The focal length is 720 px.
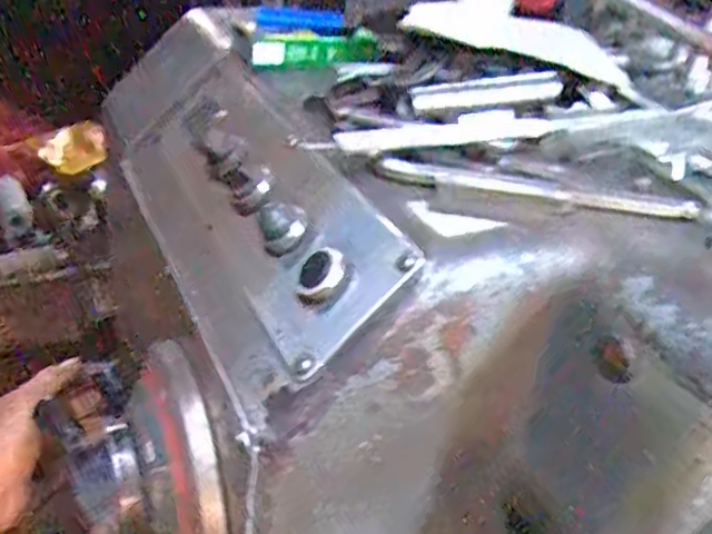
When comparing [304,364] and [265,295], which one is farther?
[265,295]

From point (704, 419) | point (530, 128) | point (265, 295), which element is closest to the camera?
point (704, 419)

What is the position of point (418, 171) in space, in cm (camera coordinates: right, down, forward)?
(3.3, -5.0, 38.1)

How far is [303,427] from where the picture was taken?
1.108 ft

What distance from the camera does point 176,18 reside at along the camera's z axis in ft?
2.178

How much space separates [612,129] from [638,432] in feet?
0.620

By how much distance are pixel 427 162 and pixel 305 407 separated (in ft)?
0.480

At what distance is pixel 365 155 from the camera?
38.2cm

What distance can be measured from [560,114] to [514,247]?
13.7 cm

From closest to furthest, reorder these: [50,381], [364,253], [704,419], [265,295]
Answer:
[704,419] → [364,253] → [265,295] → [50,381]

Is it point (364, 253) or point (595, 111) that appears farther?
point (595, 111)

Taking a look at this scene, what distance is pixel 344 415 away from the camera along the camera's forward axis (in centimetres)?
34.8

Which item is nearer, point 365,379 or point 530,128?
point 365,379

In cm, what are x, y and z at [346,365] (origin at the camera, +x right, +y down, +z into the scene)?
(-0.4, 4.6, 33.6)

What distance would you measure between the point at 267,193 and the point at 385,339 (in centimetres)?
13.4

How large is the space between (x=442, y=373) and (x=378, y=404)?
3.6 cm

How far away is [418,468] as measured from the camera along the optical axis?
394 millimetres

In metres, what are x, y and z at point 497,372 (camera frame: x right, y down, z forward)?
(0.075, 0.055, 0.380)

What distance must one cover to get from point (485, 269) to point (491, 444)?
114 millimetres

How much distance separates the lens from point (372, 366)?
339mm

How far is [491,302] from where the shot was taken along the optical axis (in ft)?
1.148

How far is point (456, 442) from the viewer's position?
39.5 cm

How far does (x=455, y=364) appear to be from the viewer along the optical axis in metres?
0.363
